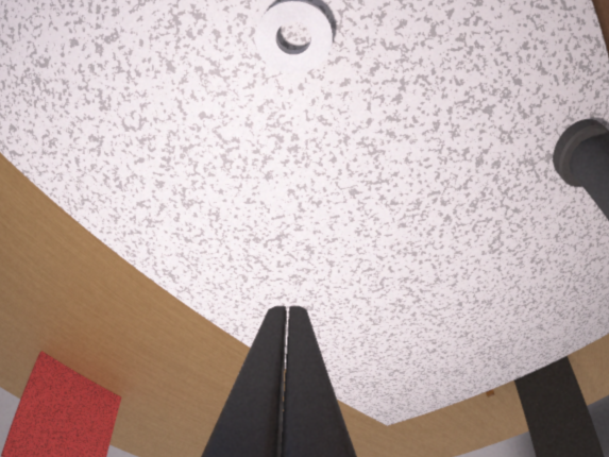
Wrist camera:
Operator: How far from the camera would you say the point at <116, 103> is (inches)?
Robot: About 14.6 in
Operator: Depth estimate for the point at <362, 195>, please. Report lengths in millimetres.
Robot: About 446 mm
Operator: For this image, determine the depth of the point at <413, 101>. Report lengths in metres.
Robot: About 0.368 m
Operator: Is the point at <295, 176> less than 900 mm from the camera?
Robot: Yes
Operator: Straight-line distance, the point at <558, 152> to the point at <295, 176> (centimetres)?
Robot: About 31.7 cm
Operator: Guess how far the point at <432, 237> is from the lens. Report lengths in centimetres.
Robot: About 48.7 cm
